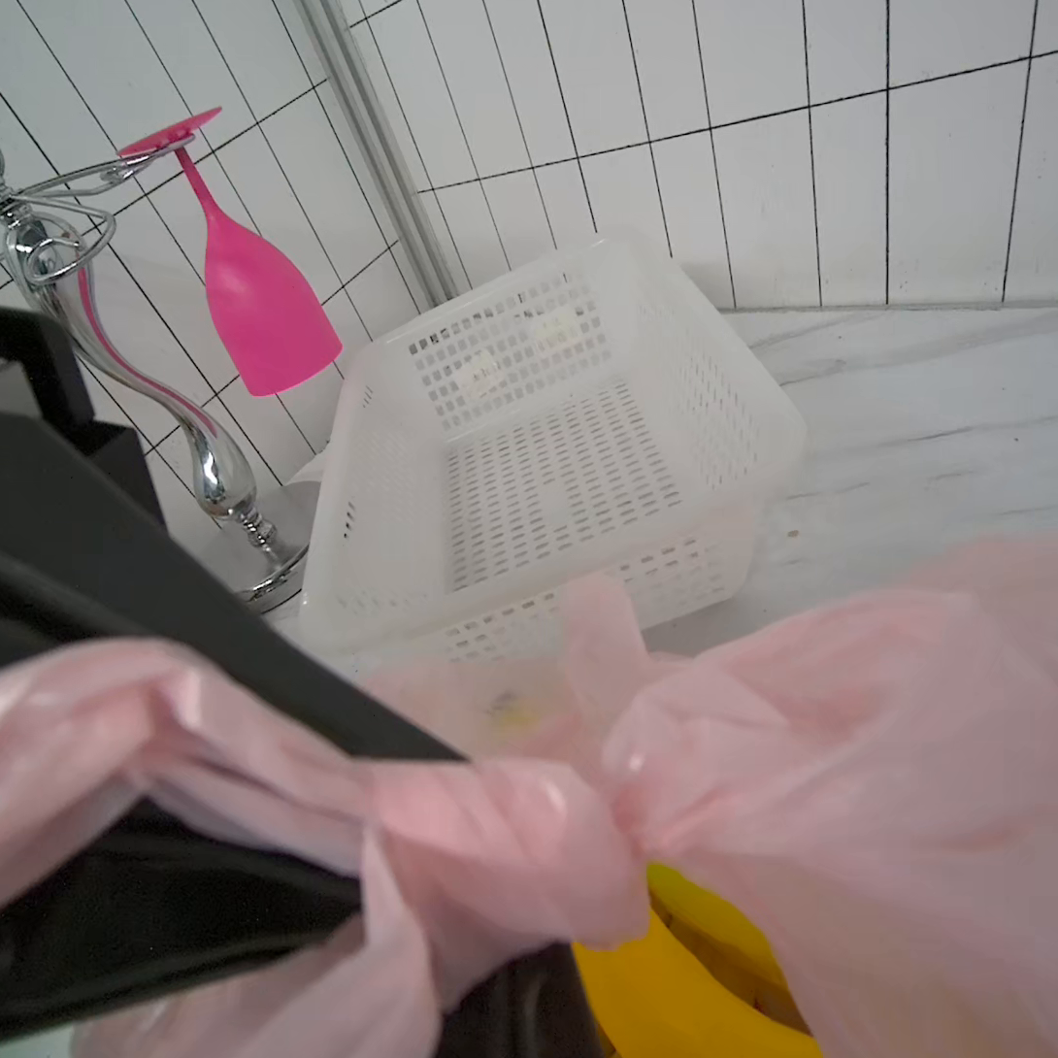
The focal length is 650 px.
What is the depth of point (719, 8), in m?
0.48
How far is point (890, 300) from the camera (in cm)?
53.4
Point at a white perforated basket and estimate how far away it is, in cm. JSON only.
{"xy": [554, 447], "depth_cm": 55.9}
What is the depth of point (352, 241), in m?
0.77
